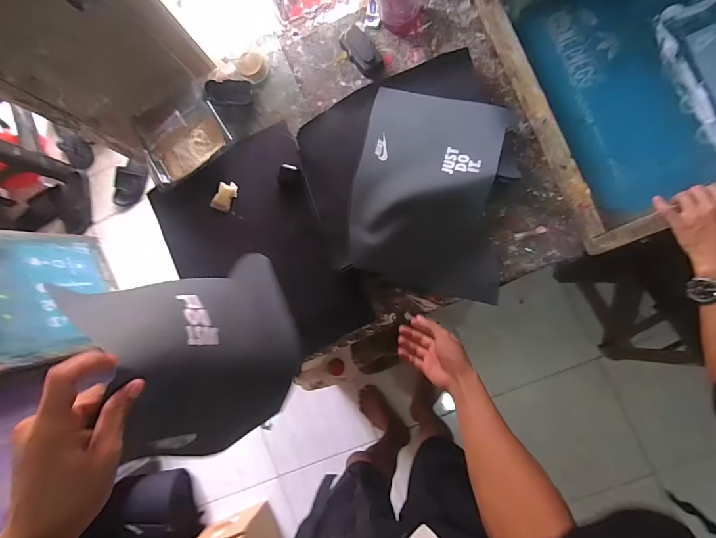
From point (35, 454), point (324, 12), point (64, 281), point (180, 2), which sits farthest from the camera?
point (180, 2)

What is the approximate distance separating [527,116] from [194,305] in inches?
26.08

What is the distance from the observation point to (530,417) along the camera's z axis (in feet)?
3.736

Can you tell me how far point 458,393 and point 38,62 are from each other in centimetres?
93.8

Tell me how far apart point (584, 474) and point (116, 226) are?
1777mm

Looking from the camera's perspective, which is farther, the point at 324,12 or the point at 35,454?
the point at 324,12

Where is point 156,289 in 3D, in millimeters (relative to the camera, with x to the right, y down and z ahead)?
(-231, 23, 435)

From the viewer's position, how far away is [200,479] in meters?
1.326

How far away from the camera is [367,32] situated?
0.766 meters

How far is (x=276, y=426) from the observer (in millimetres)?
1323

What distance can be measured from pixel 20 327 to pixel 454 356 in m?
1.258

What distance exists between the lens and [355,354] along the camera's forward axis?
101.3 centimetres

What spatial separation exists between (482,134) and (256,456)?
48.79 inches

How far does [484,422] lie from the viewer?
484 millimetres

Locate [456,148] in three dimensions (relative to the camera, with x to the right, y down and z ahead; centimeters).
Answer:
(18.4, -22.4, 70.3)

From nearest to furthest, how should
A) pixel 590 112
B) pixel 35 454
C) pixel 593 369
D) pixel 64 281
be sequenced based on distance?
pixel 35 454 < pixel 590 112 < pixel 593 369 < pixel 64 281

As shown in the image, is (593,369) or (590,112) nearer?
(590,112)

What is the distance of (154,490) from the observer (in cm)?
124.9

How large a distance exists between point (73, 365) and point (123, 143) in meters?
0.883

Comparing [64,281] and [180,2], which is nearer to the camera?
[64,281]

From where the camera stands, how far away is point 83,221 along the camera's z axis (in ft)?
5.021

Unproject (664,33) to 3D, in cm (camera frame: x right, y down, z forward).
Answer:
(55.8, -42.7, 68.8)

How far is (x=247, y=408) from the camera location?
21.56 inches
